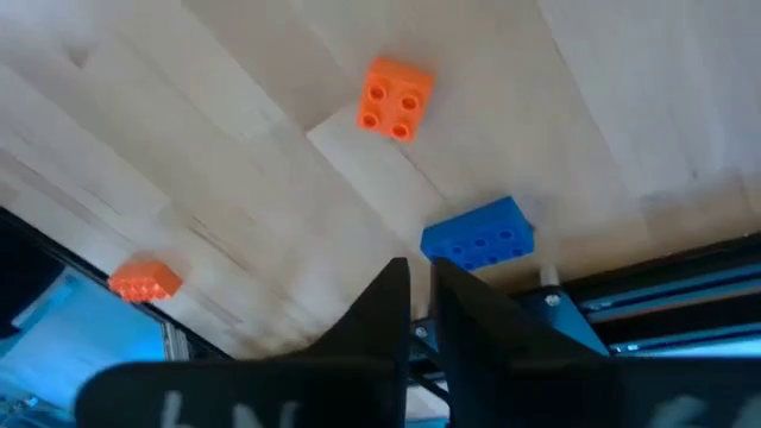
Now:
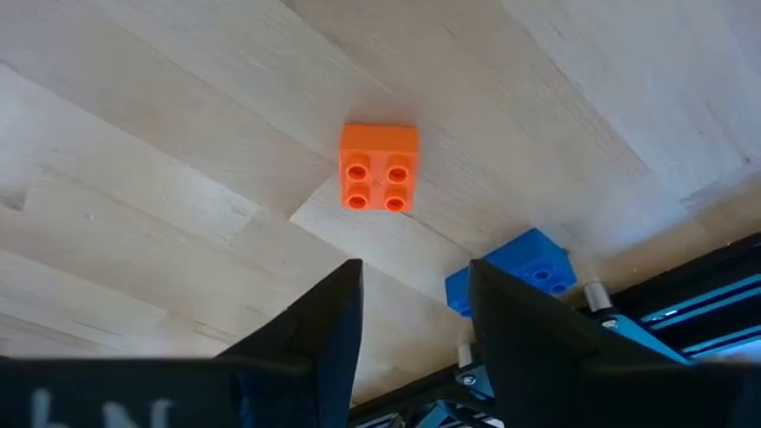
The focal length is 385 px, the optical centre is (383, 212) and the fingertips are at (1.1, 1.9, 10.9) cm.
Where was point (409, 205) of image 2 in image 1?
[410, 137]
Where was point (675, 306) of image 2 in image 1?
[611, 297]
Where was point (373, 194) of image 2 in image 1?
[384, 116]
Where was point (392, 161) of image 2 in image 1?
[407, 91]
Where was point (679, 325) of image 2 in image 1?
[611, 320]
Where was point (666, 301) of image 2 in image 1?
[605, 291]
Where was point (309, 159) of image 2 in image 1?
[340, 81]
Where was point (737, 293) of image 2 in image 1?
[664, 296]
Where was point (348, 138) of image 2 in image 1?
[378, 65]
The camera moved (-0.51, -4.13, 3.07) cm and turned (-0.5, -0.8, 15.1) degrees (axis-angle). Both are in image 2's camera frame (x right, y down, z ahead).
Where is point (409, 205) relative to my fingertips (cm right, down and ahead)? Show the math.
Same point in image 1: (410, 137)
Lens distortion: small
With the camera's turn undone = (410, 137) rotated by (0.5, 0.8, -15.1) degrees = (394, 128)
Disparity in y = 128 - 205 = -77 px
Pixels from centre = 128 - 212 = -84 px
Depth = (focal length * move down - pixels from centre * move ahead) / disparity = (385 * (-4.13) - (-84) * 3.07) / (-77) = (-1590.05 - (-257.88)) / (-77) = -1332.17 / (-77) = 17.3 cm
Right of the camera = (x - centre x) * depth / focal length = (409 - 383) * 17.3 / 385 = 1.2 cm
Down from the camera = (y - centre y) * depth / focal length = (205 - 212) * 17.3 / 385 = -0.3 cm
Offset = (right, down, depth) - fingertips = (1.2, -0.3, 17.3) - (1.1, 1.9, 10.9) = (0.1, -2.2, 6.4) cm
Would the fingertips close on that exact spot? no
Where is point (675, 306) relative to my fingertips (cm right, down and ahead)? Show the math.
Same point in image 1: (611, 297)
Lens distortion: small
With the camera's turn undone = (611, 297) rotated by (0.5, 0.8, -15.1) degrees = (632, 231)
Disparity in y = 231 - 306 = -75 px
Pixels from centre = 231 - 212 = 19 px
Depth = (focal length * move down - pixels from centre * move ahead) / disparity = (385 * (-4.13) - 19 * 3.07) / (-75) = (-1590.05 - 58.33) / (-75) = -1648.38 / (-75) = 22.0 cm
Right of the camera: about 17.0 cm
Down from the camera: about 5.5 cm
Offset = (right, down, depth) - fingertips = (17.0, 5.5, 22.0) - (1.1, 1.9, 10.9) = (15.9, 3.6, 11.1) cm
Would the fingertips close on that exact spot? no
